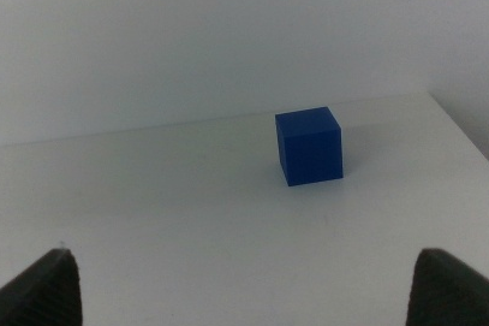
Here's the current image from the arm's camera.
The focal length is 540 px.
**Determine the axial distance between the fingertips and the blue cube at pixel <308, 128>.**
346 mm

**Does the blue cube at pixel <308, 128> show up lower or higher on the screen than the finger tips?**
higher

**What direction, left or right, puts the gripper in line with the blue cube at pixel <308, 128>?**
right

